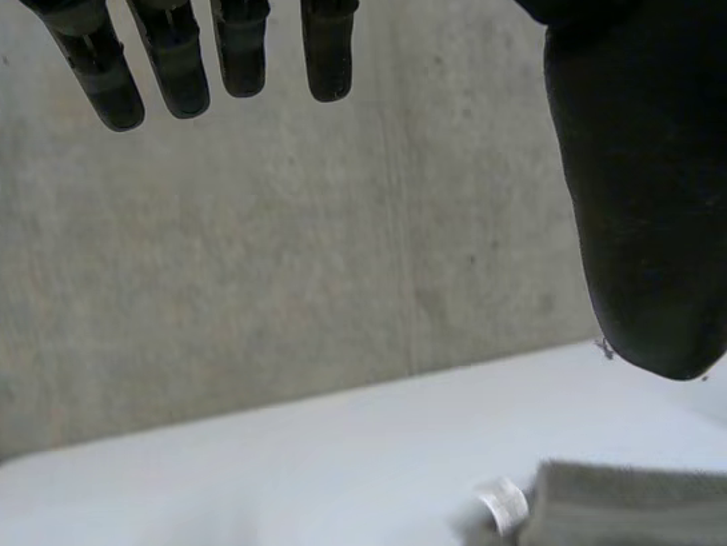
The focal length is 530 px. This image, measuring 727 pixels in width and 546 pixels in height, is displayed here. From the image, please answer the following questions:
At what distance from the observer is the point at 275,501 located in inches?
18.86

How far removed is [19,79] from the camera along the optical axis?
1.886ft

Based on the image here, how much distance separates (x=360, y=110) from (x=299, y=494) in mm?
459

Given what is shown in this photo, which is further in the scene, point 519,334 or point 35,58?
point 519,334

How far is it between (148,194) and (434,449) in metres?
0.442

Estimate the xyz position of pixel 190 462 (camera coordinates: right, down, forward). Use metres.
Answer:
(-0.191, 0.209, 0.573)

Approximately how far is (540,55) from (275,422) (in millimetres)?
604

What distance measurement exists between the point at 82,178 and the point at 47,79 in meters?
0.117

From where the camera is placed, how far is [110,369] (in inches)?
25.39

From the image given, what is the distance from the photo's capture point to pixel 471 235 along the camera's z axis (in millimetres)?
735

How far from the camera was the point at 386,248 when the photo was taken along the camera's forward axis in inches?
27.88

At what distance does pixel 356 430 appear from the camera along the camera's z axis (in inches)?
23.68

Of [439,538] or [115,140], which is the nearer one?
[439,538]

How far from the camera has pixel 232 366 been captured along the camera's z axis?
68.1 centimetres

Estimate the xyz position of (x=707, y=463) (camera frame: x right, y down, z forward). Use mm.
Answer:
(321, 178, 501)

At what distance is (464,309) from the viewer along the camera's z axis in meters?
0.749

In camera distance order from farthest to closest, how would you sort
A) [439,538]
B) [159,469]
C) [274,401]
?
[274,401]
[159,469]
[439,538]

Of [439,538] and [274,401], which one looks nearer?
[439,538]

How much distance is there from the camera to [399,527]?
425 mm

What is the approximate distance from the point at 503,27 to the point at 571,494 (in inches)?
22.88

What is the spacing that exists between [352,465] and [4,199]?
498mm

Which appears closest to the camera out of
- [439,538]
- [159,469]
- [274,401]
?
[439,538]

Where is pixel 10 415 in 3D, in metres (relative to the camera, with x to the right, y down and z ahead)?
(-0.434, 0.176, 0.625)
